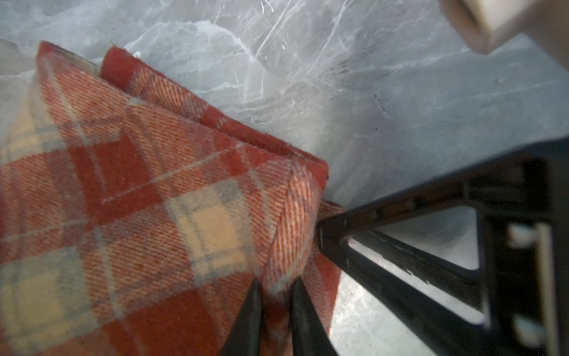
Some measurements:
| the point at [115, 243] distance from lens (mm) | 98 |
| camera-to-point at [218, 271] distance (mm) | 92 |
| Distance (the point at [118, 316], the point at [428, 119]) (mm) | 207 |
| the point at [218, 271]–the point at [65, 338] distance (mm) | 84 |
| distance from camera to the point at [238, 65] (mm) | 143 |
| point-to-point distance the point at [441, 288]–the point at [238, 65] (mm) | 170 |
| the point at [428, 119]/the point at [65, 338] farther from lens | point at [428, 119] |
